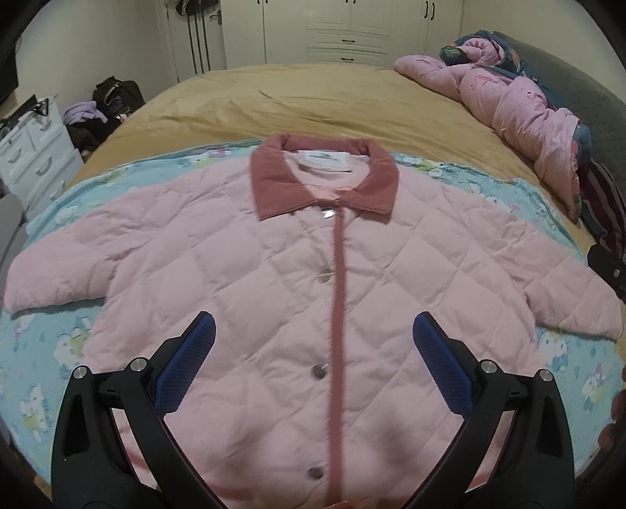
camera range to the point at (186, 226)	28 cm
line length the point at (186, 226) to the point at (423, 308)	30 cm
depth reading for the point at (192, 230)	28 cm
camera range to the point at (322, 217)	30 cm
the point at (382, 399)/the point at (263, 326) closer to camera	the point at (382, 399)
